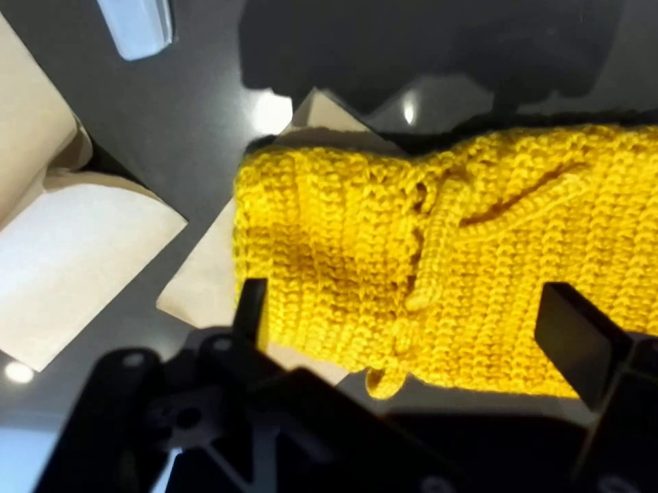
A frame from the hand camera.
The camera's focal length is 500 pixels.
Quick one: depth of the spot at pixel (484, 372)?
30.6 cm from the camera.

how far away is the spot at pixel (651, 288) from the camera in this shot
The camera is 28.8 cm from the spot at pixel (651, 288).

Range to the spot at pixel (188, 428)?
Close to 11.2 cm.

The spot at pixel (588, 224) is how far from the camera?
27.0 cm from the camera.

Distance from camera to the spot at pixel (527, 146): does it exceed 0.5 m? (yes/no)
no

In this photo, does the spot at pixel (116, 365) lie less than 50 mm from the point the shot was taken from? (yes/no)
no

